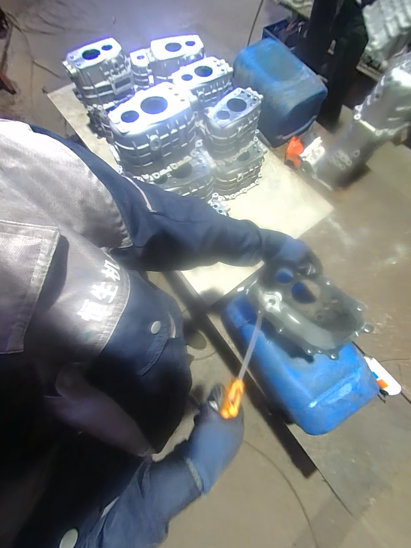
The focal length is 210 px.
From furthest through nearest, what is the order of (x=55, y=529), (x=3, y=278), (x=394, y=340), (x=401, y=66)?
(x=394, y=340)
(x=401, y=66)
(x=55, y=529)
(x=3, y=278)

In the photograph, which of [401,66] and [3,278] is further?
[401,66]

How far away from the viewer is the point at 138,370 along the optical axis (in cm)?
22.4

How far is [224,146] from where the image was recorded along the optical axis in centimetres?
92.6

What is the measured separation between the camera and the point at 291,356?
0.659 metres

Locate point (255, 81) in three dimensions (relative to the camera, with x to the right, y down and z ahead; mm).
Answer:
(267, -1019, 1133)

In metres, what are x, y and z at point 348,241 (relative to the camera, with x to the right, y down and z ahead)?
(0.703, -0.158, 1.051)

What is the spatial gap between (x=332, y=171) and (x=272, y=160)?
32.5cm

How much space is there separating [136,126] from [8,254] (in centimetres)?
63.6

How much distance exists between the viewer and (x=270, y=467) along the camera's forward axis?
1.214m

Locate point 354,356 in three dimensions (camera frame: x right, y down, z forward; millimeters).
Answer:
(461, 256, 660)

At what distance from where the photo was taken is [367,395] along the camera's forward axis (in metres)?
0.622

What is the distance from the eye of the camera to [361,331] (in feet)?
1.626

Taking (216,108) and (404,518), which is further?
(404,518)

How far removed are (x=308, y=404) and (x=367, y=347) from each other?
480 mm

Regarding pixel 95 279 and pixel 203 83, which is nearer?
pixel 95 279

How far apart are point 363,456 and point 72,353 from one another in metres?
1.133

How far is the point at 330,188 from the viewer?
45.34 inches

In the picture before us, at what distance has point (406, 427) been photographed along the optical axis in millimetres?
836

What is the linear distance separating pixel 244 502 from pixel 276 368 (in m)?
1.048

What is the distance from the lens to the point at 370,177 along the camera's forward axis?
45.61 inches

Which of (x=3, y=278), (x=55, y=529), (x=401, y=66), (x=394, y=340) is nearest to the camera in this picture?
(x=3, y=278)

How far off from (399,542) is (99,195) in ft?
7.560
